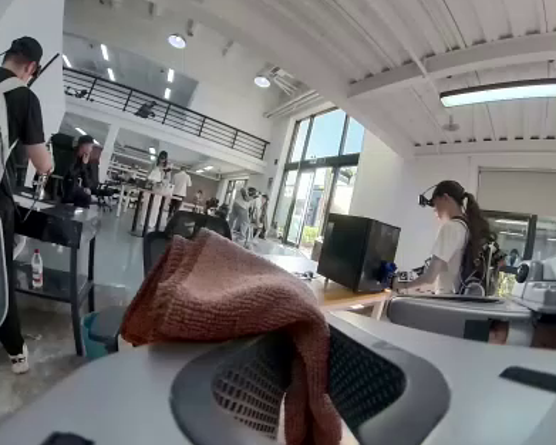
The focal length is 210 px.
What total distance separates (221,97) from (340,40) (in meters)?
5.758

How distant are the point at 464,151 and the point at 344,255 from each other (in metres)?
3.112

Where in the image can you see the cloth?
(226, 289)

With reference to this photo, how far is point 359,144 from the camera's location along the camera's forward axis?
15.804 feet

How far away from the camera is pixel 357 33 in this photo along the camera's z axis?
149.7 centimetres

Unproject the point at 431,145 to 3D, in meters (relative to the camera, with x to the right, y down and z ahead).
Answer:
(2.672, -1.329, 3.048)

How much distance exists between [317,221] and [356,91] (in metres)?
3.648

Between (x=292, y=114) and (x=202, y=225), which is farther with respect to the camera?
(x=292, y=114)

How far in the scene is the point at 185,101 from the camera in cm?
602.1

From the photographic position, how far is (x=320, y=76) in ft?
6.740

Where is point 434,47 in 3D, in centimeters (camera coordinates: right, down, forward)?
(142.2, -162.4, 130.6)

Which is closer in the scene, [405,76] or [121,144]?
[405,76]

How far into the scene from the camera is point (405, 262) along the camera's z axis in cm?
325.6

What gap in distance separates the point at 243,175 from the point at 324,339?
776.5 centimetres

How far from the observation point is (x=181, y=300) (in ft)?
0.261

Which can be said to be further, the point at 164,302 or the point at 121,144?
the point at 121,144

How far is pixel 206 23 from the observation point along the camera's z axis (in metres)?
1.478

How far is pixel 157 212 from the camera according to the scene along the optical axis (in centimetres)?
371.7
